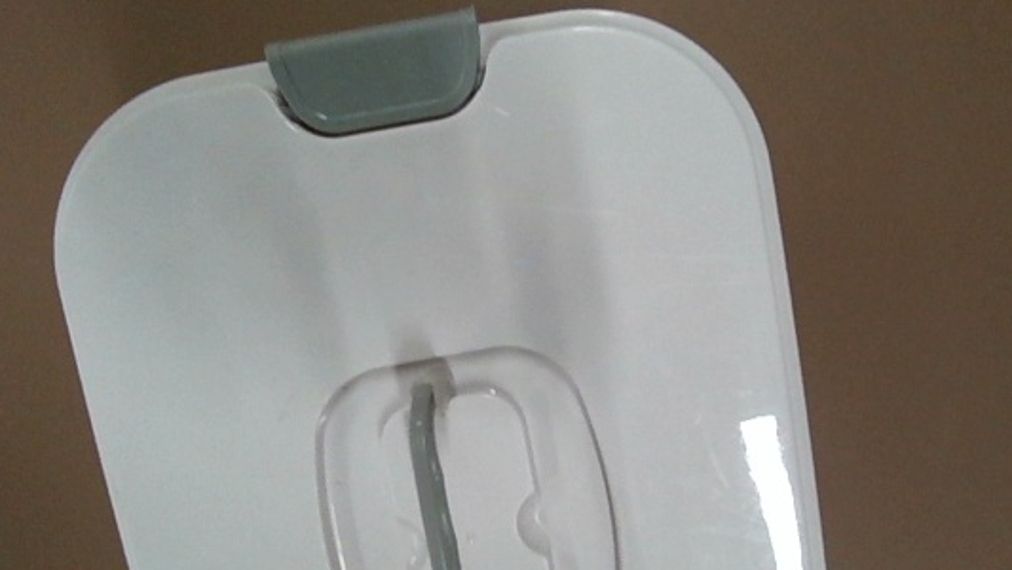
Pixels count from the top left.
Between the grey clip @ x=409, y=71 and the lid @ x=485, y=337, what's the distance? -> Around 84 mm
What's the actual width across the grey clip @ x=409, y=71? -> Around 28 mm
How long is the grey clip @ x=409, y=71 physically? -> Around 60 mm
